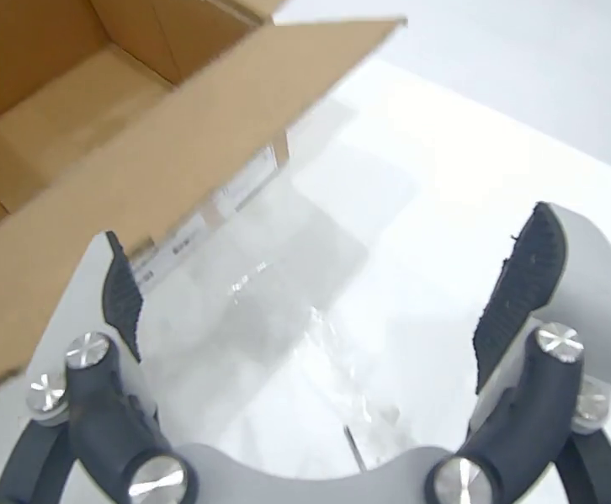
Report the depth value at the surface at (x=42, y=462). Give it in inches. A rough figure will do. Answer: 3 in.
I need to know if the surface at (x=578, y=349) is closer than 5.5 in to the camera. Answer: Yes.
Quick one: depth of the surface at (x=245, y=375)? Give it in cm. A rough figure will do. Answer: 33 cm.
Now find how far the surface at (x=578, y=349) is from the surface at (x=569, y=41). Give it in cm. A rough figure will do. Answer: 176 cm.
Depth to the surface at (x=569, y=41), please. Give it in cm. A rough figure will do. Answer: 133 cm.
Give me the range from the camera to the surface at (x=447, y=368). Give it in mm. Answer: 323 mm.
